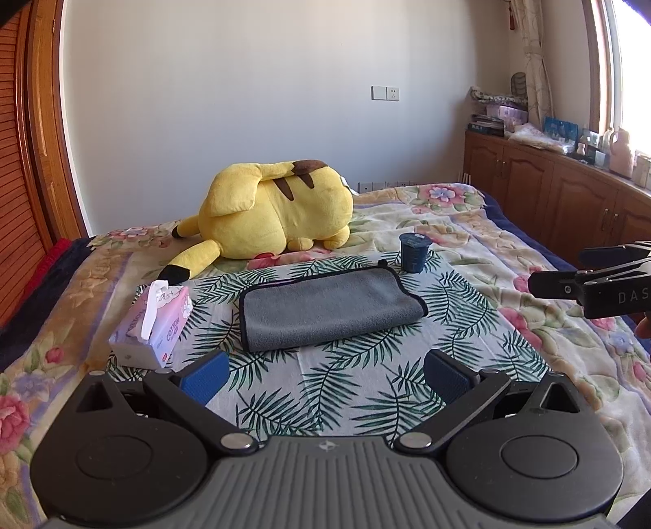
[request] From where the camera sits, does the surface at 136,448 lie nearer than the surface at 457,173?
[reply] yep
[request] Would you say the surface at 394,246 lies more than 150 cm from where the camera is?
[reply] nope
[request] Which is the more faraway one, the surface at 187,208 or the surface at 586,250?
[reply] surface at 187,208
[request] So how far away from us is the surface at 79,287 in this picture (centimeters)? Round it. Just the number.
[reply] 54
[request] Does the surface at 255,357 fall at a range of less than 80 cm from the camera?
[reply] yep
